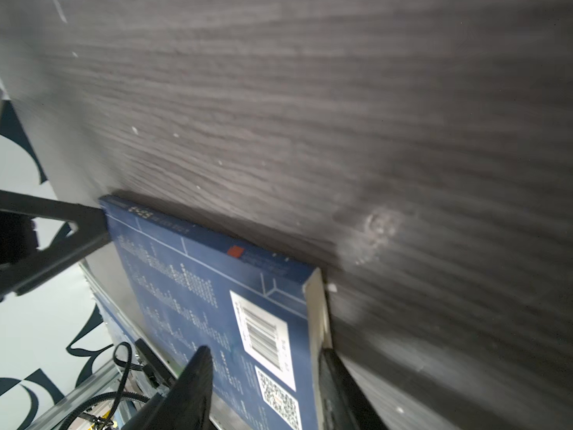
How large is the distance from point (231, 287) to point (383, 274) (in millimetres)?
58

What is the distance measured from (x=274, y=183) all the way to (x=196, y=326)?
10.2 cm

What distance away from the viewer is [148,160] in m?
0.119

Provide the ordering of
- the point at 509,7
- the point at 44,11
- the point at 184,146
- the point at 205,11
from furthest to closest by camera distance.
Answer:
the point at 44,11, the point at 184,146, the point at 205,11, the point at 509,7

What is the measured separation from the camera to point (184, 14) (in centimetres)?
7.1

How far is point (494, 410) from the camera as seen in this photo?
0.069 metres

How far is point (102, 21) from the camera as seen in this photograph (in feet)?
0.311

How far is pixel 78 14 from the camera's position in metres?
0.102

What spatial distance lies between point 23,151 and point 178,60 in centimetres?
44.3

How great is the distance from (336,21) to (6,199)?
0.572ft

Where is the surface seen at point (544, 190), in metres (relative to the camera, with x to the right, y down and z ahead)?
(0.042, -0.004, 0.046)

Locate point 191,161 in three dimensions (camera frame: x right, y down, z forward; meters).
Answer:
(-0.038, -0.020, 0.100)

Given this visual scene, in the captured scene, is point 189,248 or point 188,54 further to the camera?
point 189,248

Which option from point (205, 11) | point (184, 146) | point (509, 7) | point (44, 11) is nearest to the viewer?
point (509, 7)

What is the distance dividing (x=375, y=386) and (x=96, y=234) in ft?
0.530

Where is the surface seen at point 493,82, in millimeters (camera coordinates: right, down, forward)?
(32, -20, 44)

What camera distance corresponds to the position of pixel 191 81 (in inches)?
3.20

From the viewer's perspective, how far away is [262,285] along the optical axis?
0.090 m

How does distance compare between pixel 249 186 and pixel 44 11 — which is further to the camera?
pixel 44 11

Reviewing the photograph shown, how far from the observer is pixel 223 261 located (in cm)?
10.0

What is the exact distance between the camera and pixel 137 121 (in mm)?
111

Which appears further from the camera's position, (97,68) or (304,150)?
(97,68)

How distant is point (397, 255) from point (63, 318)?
634mm
